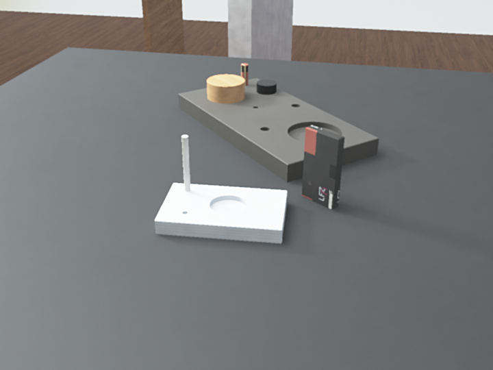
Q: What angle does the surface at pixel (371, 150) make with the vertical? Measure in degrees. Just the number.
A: 0
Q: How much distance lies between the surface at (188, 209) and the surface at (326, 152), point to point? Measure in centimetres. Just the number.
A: 11
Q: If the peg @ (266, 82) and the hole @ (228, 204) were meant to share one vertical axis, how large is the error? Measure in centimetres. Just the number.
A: 23
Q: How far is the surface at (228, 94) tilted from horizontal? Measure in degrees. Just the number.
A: 90
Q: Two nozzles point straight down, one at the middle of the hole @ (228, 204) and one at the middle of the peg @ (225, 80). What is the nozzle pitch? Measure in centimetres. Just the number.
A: 21
